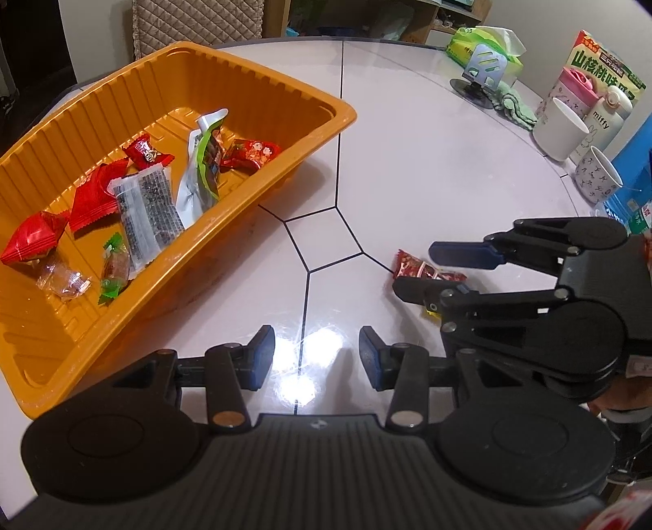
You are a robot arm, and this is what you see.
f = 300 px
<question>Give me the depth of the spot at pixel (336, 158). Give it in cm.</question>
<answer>27.1 centimeters.</answer>
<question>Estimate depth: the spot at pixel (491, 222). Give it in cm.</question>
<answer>27.0 centimeters.</answer>
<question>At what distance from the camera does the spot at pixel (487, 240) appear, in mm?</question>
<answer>179 millimeters.</answer>
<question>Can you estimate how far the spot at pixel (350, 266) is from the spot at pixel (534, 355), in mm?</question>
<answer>144 millimeters.</answer>
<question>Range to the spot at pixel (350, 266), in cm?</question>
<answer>21.9 centimeters.</answer>
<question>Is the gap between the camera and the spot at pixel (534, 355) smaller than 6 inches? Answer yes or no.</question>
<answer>Yes.</answer>
